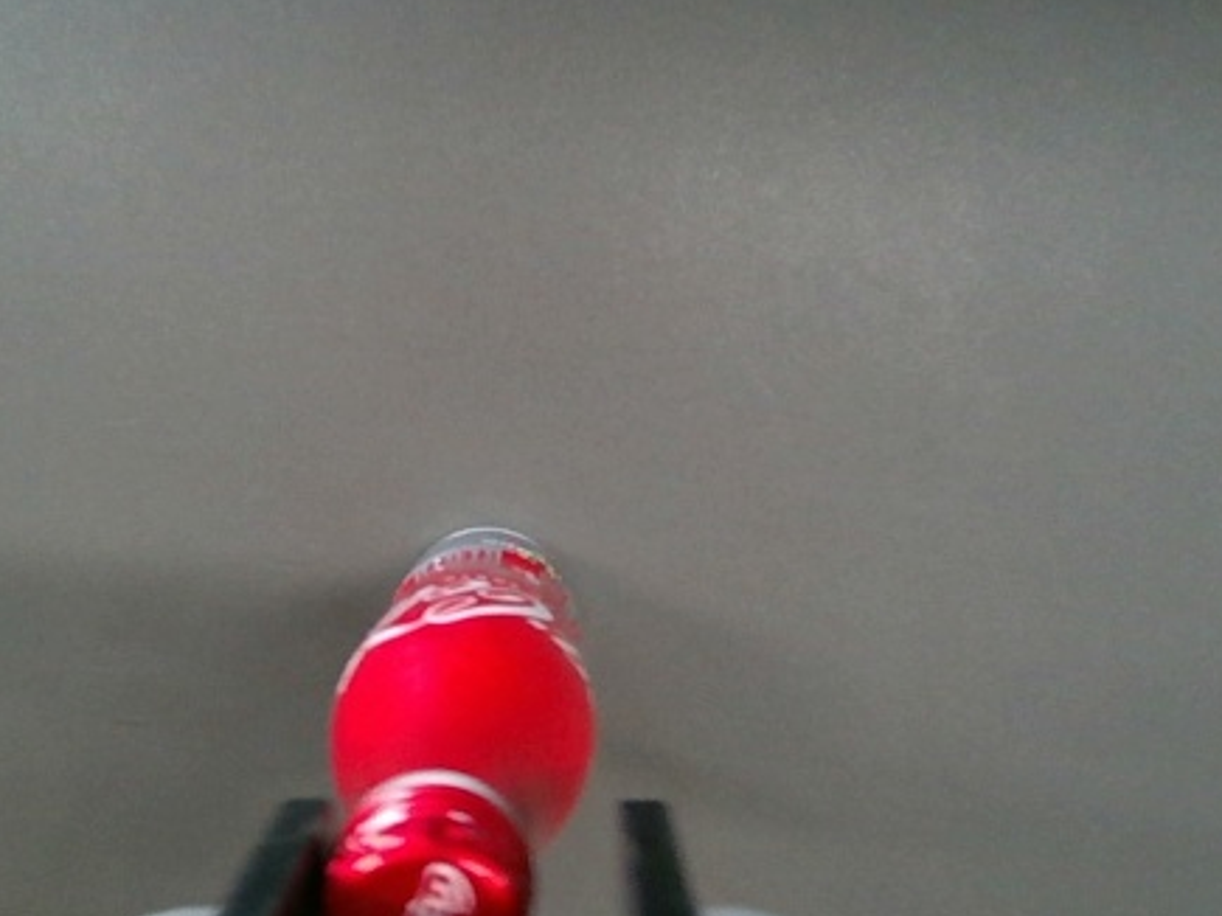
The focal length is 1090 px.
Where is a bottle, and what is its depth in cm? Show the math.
Pixel: (464, 729)
Edge pixels: (335, 770), (582, 784)
Size in the image = sqrt((582 - 335)^2 + (784 - 770)^2) = 247 px
Physical size ≈ 3.8 cm
Depth = focal length * physical size / size in the image = 1090 * 3.8 / 247 = 16.8 cm
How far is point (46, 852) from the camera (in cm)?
32.1
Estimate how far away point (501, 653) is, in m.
0.173
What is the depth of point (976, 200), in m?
0.306
